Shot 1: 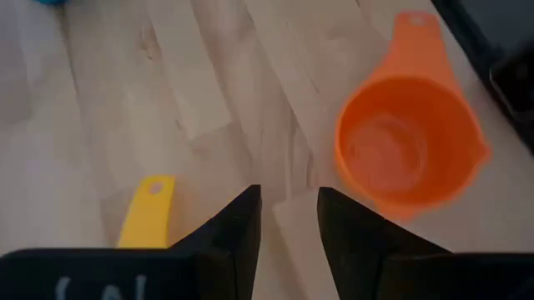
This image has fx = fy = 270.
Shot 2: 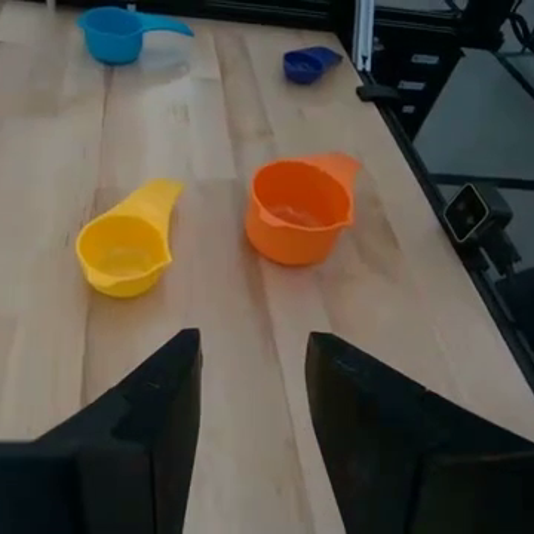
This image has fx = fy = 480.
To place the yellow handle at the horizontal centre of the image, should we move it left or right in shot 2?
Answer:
right
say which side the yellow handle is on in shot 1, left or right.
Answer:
left
